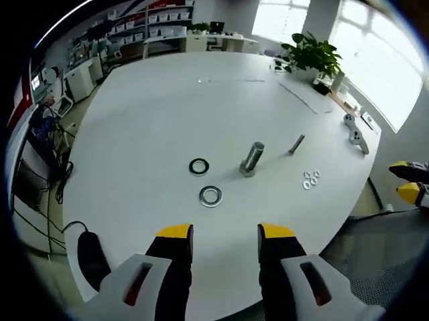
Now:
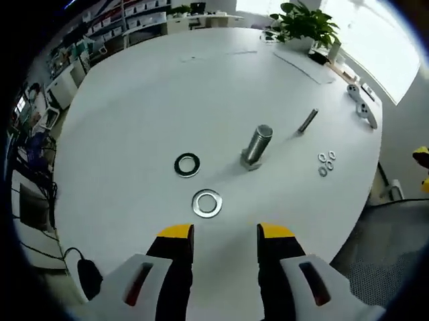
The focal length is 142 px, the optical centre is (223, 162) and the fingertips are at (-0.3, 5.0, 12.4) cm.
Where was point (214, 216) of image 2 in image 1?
[216, 206]
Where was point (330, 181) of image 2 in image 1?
[313, 195]
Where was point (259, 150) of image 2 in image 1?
[254, 160]
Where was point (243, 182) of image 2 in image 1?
[241, 186]
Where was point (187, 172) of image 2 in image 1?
[198, 172]
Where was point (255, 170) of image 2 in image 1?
[250, 177]
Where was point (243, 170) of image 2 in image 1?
[241, 176]
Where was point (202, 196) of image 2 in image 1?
[208, 190]
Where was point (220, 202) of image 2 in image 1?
[221, 198]
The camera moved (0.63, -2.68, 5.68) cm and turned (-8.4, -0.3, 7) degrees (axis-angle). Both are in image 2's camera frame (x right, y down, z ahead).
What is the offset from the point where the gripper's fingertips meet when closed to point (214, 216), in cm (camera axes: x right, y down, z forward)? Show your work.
In image 1: (216, 206)
Lens distortion: small
Corrected for the turn = (216, 206) rotated by (8.4, 0.3, -7) degrees = (221, 185)
Shift in y = 185 - 216 = -31 px
Pixels from centre = 185 - 162 = 23 px
Depth = (focal length * move down - pixels from centre * move ahead) / shift = (142 * (-2.68) - 23 * 5.68) / (-31) = (-380.56 - 130.64) / (-31) = -511.2 / (-31) = 16.5 cm
Right of the camera ~ -1.0 cm
Down from the camera ~ 6.6 cm
Offset = (right, down, depth) - fingertips = (-1.0, 6.6, 16.5) - (-0.3, 5.0, 12.4) = (-0.7, 1.6, 4.1) cm
Would the fingertips close on that exact spot? no
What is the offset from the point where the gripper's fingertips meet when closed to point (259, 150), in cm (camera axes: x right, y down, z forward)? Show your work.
In image 1: (254, 160)
Lens distortion: small
Corrected for the turn = (254, 160) rotated by (8.4, 0.3, -7) degrees = (253, 135)
Shift in y = 135 - 150 = -15 px
Pixels from centre = 135 - 162 = -27 px
Depth = (focal length * move down - pixels from centre * move ahead) / shift = (142 * (-2.68) - (-27) * 5.68) / (-15) = (-380.56 - (-153.36)) / (-15) = -227.2 / (-15) = 15.1 cm
Right of the camera ~ 4.0 cm
Down from the camera ~ -1.4 cm
Offset = (right, down, depth) - fingertips = (4.0, -1.4, 15.1) - (-0.3, 5.0, 12.4) = (4.3, -6.4, 2.7) cm
Would the fingertips close on that exact spot? no
